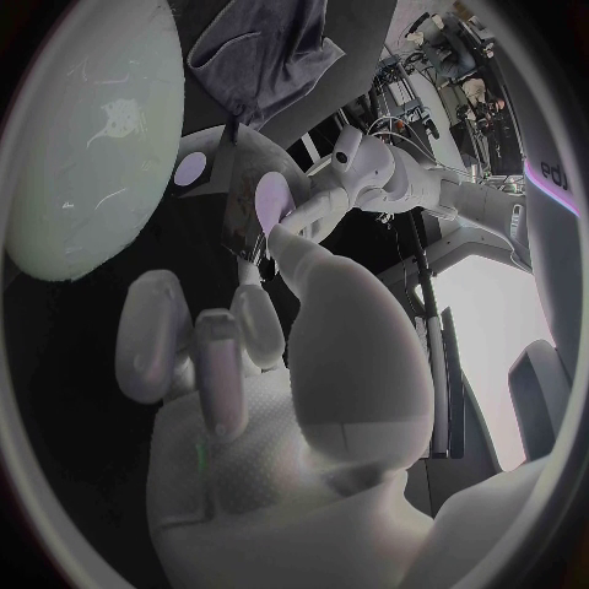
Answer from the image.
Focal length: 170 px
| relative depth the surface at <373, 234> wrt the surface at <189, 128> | 7 feet |
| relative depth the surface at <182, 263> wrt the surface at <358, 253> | -6 feet |
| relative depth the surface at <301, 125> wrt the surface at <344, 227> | -7 feet |
